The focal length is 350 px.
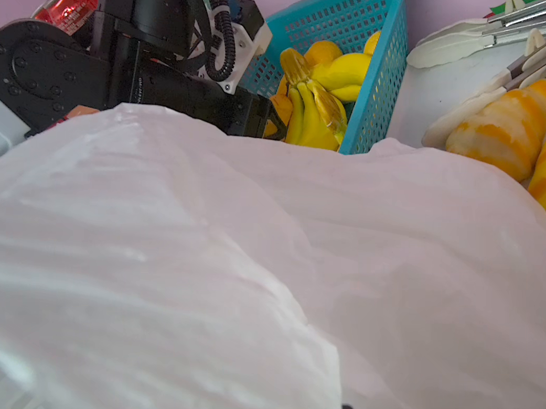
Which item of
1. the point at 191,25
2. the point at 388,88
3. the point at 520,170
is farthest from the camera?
the point at 388,88

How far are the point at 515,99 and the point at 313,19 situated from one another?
1.067 ft

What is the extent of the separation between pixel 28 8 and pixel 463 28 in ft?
2.392

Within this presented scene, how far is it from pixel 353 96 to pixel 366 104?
0.153 m

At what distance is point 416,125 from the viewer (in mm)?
398

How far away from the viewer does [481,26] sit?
38.0 centimetres

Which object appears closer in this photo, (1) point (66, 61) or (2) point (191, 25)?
(1) point (66, 61)

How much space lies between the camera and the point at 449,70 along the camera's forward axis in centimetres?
41.4

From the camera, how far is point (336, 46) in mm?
512

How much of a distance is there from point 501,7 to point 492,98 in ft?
0.489

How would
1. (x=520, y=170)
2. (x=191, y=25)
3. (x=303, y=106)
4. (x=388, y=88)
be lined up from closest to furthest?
(x=520, y=170)
(x=191, y=25)
(x=388, y=88)
(x=303, y=106)

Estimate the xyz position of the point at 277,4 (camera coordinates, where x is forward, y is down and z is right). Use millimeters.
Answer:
(586, -295, 13)

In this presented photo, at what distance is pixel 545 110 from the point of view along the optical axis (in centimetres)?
28.3

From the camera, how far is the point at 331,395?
3.59 inches

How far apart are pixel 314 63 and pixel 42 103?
1.093ft

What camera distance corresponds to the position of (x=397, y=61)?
0.414 meters

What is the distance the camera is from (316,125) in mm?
456

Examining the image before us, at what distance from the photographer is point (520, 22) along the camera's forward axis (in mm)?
354

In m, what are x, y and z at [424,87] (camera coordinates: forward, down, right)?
(0.424, -0.137, 0.191)

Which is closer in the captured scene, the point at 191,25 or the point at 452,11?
the point at 191,25

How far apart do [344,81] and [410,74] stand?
0.293 ft

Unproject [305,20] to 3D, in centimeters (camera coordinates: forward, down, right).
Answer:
(53.3, -25.2, 5.2)
